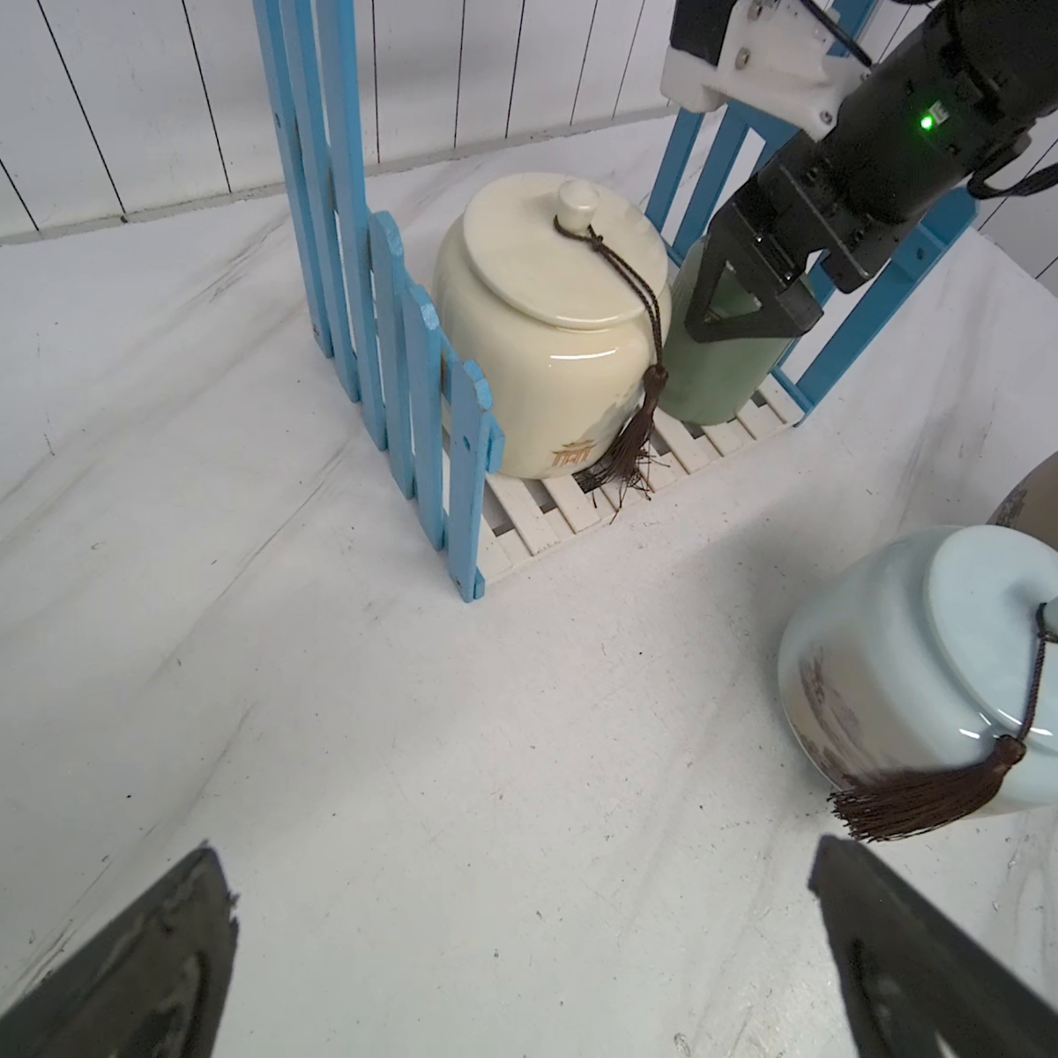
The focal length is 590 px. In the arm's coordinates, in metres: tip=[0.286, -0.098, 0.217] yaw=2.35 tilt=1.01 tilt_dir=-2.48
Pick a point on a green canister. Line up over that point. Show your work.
Green canister: at (720, 372)
Where the gripper would land: (425, 892)
Offset right in the picture ≈ 0.155 m
Offset up in the picture ≈ 0.254 m
Picture right, in the arm's axes = (cos(yaw), sin(yaw)) = (cos(2.35), sin(2.35)) = (-0.703, 0.711)
Picture up, in the arm's axes = (-sin(yaw), cos(yaw)) = (-0.711, -0.703)
Move = offset right × picture right + offset up × picture up = 0.155 × (-0.703, 0.711) + 0.254 × (-0.711, -0.703) = (-0.290, -0.068) m
New position = tip + move = (0.286, -0.098) + (-0.290, -0.068) = (-0.004, -0.166) m
Distance to move = √((-0.290)² + (-0.068)²) = 0.298 m
Already lined up (within 0.02 m)? 0.298 ≥ 0.02, so no
